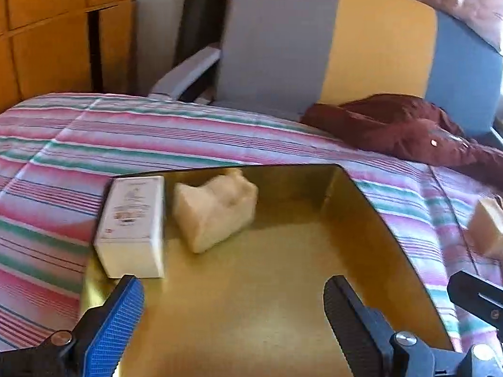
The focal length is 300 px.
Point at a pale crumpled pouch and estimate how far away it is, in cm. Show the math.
Location: (214, 209)
Edge pixels: (177, 224), (258, 188)
Size in pixels = sqrt((258 - 177)**2 + (224 - 188)**2) = 89 px
Real size ~ 8.7 cm
Distance from the camera = focal length * real size / size in pixels = 300 * 8.7 / 89 = 29.3 cm
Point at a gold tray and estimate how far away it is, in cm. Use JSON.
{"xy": [288, 271], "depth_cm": 28.0}
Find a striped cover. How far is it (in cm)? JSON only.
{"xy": [2, 170], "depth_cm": 35.4}
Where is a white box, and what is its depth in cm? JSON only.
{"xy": [133, 225], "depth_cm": 24.0}
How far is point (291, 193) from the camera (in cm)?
35.3
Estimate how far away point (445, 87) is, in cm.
80.5
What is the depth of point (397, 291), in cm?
24.2
